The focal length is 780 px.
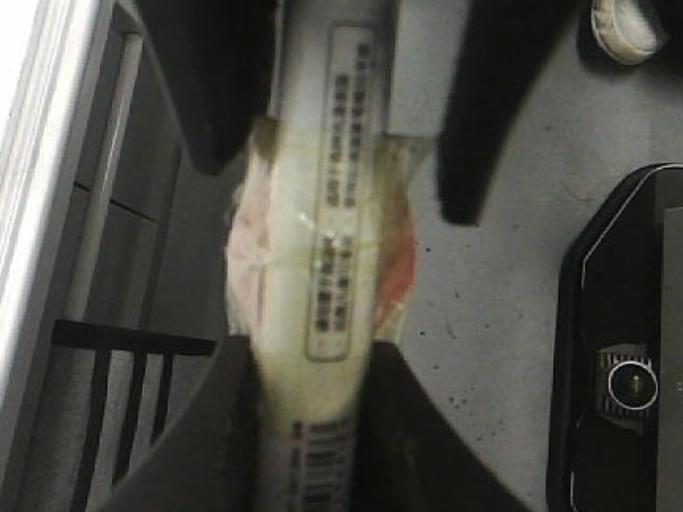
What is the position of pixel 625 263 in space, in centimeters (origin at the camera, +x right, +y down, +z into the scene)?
(31.7, 0.6, 89.7)

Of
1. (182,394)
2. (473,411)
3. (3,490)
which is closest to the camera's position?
(3,490)

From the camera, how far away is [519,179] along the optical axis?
3.509ft

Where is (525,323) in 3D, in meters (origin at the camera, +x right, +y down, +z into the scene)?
(0.237, 0.085, 1.035)

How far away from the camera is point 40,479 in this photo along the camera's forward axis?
1.177 feet

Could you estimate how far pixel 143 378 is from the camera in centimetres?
44.0

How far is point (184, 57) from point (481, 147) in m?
0.036

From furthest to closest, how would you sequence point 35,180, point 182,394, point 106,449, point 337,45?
point 182,394, point 106,449, point 35,180, point 337,45

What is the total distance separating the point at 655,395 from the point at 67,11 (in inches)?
28.48

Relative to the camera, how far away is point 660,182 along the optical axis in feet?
2.939

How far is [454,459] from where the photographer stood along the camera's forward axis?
0.278 ft

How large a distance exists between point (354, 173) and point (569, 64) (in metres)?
1.069

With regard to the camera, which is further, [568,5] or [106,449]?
[106,449]

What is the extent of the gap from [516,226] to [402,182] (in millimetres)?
978

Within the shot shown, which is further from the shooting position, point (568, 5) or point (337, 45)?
point (337, 45)

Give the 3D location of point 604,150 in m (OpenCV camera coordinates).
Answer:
(0.353, -0.142, 1.058)

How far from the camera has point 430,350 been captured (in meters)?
1.047

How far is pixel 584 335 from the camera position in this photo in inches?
35.88

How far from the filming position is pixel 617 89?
42.05 inches

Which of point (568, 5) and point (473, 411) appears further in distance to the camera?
point (473, 411)

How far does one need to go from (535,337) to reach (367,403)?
96.6cm

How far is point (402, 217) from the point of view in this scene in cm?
11.1

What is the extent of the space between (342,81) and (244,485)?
47 mm
